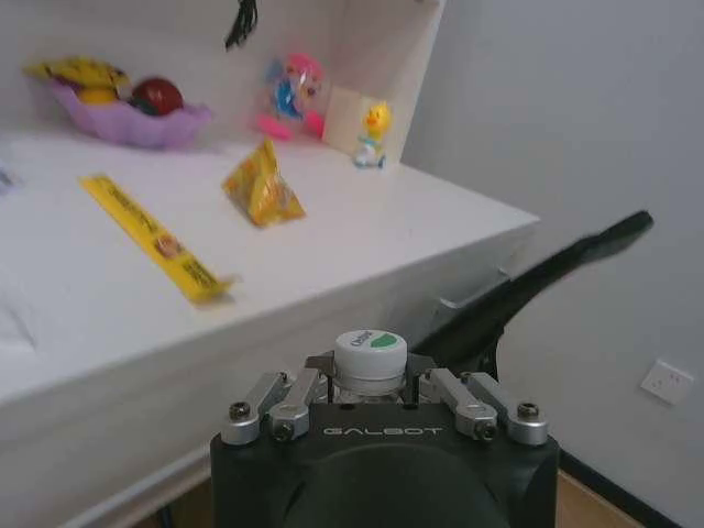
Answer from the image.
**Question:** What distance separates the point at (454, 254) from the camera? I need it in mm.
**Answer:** ~519 mm

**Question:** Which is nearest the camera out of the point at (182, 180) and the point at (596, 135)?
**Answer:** the point at (182, 180)

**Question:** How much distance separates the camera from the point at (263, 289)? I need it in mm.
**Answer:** ~329 mm

